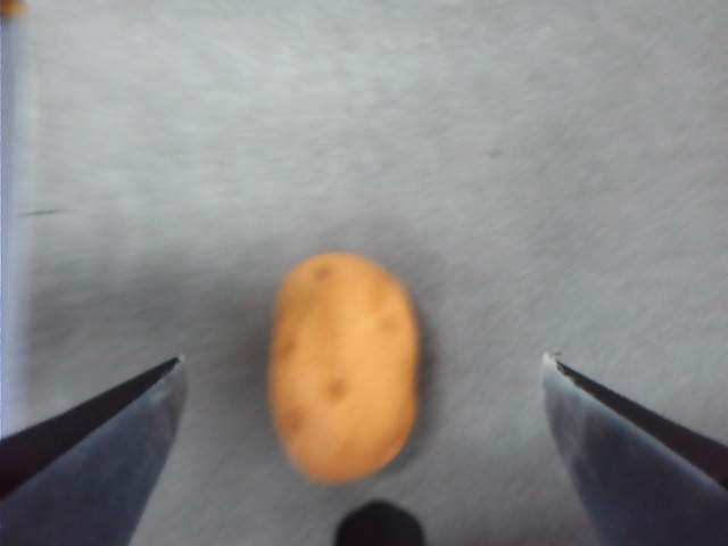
Question: Say how the jaws should travel, in their own frame, to arrive at the potato near [342, 374].
Answer: left by 1.0 centimeters, down by 2.8 centimeters, forward by 4.1 centimeters

